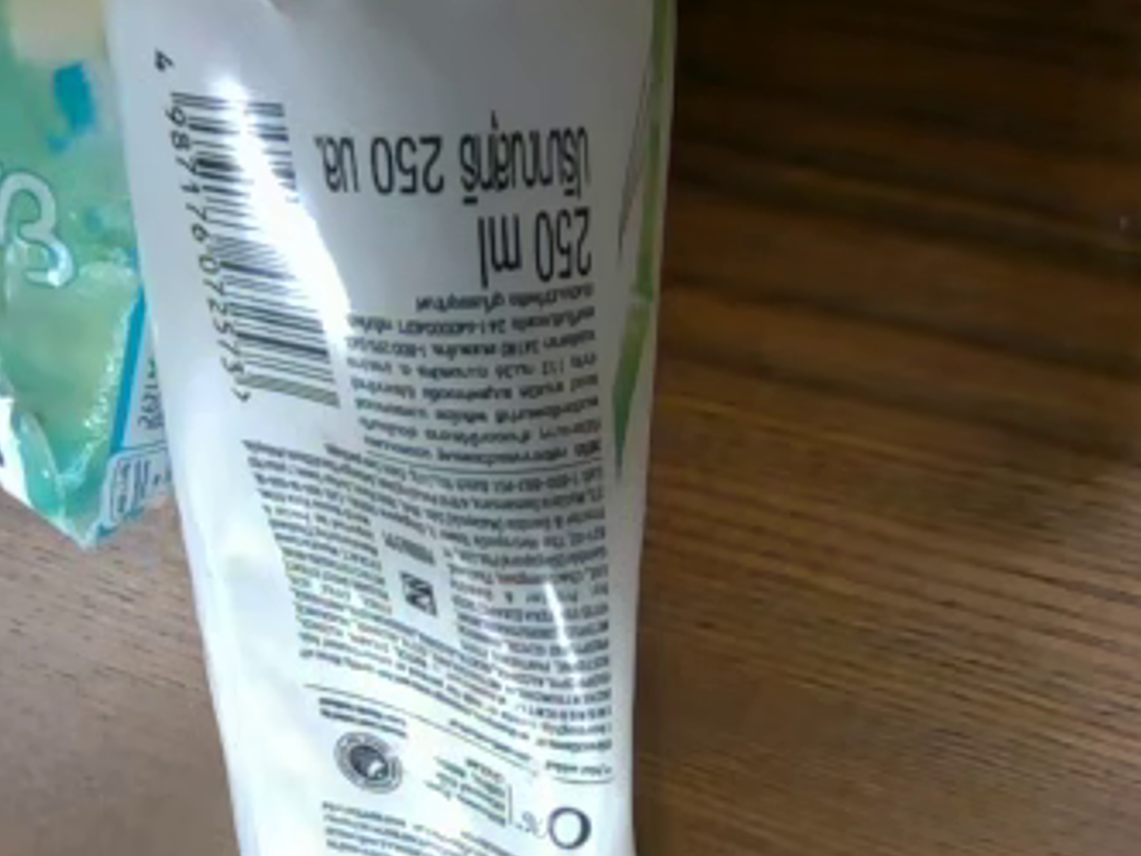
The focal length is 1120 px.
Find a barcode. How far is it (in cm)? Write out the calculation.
Position in the image: (238, 177)
Edge pixels: (225, 102), (278, 393)
Size in pixels = √((278 - 225)² + (393 - 102)²) = 296 px
Physical size ≈ 2.4 cm
Depth = focal length · physical size / size in pixels = 1120 · 2.4 / 296 = 9.1 cm
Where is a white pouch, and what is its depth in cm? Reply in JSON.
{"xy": [393, 73], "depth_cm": 7.9}
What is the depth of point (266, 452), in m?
0.104
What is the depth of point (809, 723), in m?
0.144
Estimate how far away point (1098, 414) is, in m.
0.113
